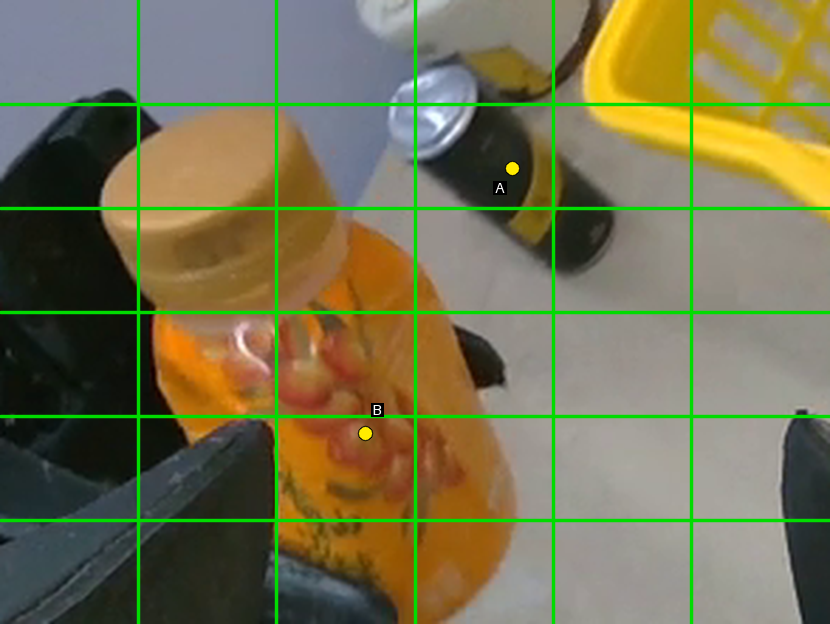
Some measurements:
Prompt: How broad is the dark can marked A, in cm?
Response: 5.1

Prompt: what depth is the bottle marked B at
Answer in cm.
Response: 21.4

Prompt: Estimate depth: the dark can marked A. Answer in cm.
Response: 58.2

